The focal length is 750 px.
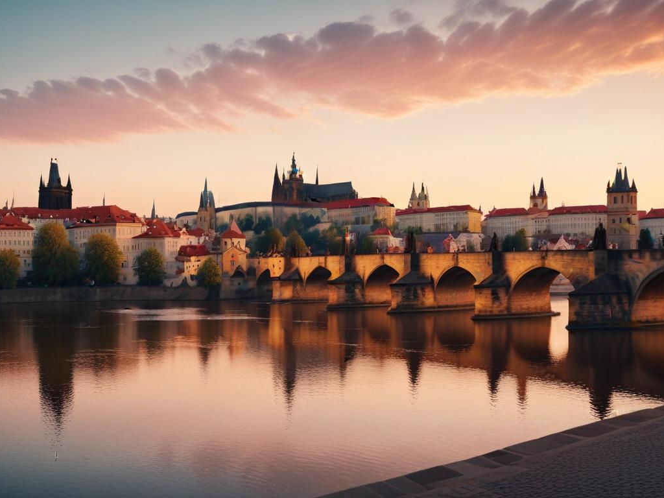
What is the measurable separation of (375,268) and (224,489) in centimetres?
5003

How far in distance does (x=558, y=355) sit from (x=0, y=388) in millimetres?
21377

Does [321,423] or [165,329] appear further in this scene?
[165,329]

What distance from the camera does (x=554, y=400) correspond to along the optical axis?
21688mm

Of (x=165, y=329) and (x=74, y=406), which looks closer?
(x=74, y=406)

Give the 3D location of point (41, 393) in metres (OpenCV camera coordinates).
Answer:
(-9.40, 4.69, 24.25)

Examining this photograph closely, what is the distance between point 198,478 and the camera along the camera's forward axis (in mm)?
14893

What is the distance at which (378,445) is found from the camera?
1715cm

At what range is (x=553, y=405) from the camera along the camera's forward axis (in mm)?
20956

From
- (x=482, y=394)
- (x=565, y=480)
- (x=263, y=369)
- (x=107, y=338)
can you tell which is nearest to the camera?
(x=565, y=480)

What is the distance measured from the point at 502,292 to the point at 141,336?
22487mm

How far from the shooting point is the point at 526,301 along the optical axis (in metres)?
49.4

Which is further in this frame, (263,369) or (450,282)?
(450,282)

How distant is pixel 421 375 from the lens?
27.2 m

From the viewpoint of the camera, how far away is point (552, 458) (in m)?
11.9

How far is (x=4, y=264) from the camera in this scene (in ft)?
263

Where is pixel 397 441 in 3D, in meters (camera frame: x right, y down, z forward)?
(1.55, 4.51, 17.53)

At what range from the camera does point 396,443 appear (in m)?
17.3

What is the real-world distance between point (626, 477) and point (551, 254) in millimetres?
34996

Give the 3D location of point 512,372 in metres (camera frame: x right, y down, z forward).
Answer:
(6.60, 4.52, 27.27)

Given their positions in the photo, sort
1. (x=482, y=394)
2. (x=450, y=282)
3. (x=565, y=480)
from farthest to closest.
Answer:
1. (x=450, y=282)
2. (x=482, y=394)
3. (x=565, y=480)

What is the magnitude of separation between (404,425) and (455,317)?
3312 centimetres

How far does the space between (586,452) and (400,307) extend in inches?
1693
